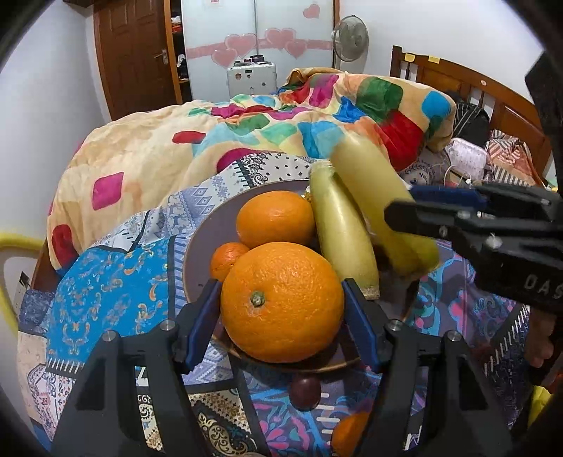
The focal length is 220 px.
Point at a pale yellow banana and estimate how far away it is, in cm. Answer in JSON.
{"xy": [343, 228], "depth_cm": 14.2}
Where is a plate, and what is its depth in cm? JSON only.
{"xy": [197, 246], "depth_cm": 18.0}
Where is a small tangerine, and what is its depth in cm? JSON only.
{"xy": [227, 258], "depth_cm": 14.2}
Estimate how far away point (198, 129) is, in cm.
52.1
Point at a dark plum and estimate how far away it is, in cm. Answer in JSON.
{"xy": [304, 392], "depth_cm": 9.7}
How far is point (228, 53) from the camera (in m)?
1.346
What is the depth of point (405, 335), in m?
0.065
